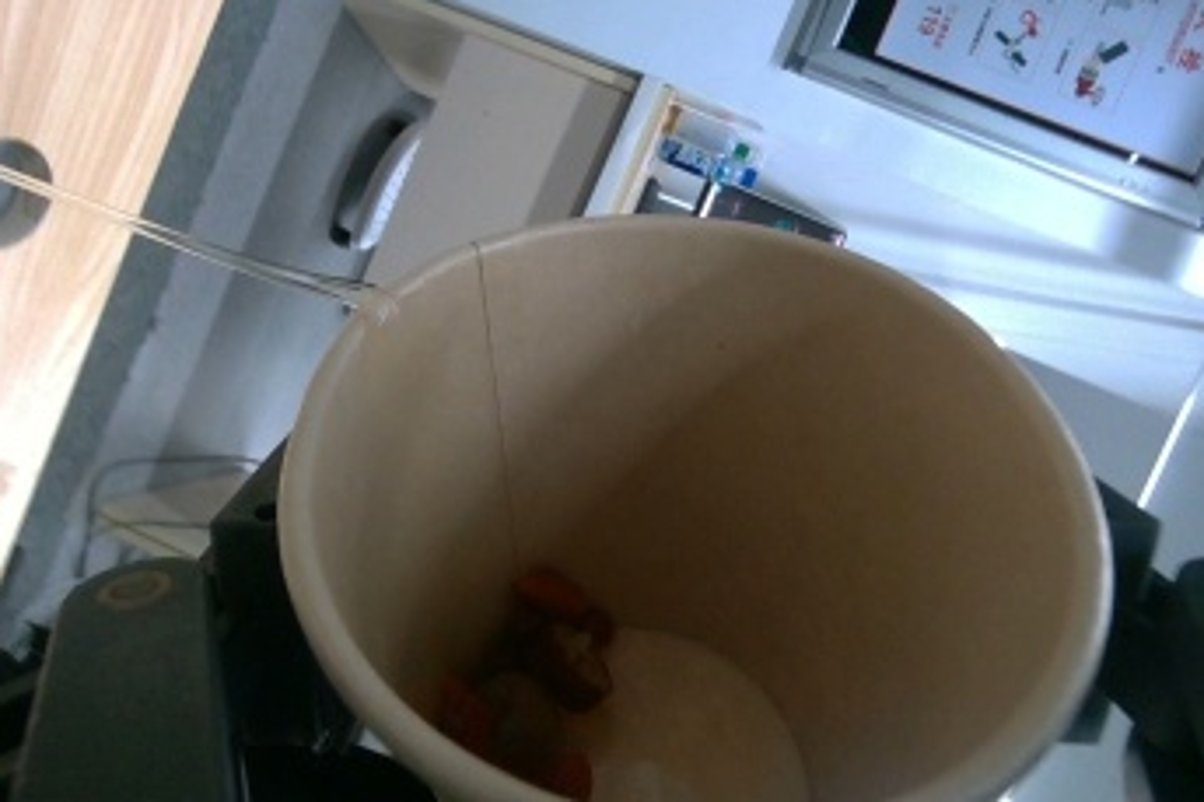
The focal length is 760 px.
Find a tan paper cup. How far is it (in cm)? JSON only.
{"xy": [666, 408], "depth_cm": 12.1}
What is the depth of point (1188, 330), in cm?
157.7
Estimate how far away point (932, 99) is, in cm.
137.3
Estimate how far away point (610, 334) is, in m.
0.109
